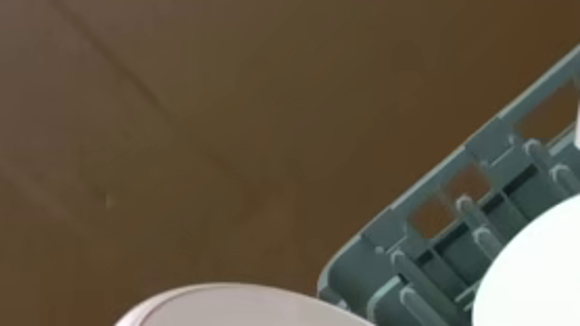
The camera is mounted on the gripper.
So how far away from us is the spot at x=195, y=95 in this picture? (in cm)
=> 60.6
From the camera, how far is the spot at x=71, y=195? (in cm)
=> 64.0
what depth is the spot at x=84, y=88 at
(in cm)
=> 61.4
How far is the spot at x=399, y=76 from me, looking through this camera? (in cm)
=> 58.5
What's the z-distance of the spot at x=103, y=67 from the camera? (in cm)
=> 60.8
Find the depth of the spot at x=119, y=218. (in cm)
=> 64.2
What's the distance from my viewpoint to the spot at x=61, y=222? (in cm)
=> 64.9
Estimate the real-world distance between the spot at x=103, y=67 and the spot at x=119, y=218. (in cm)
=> 13.5
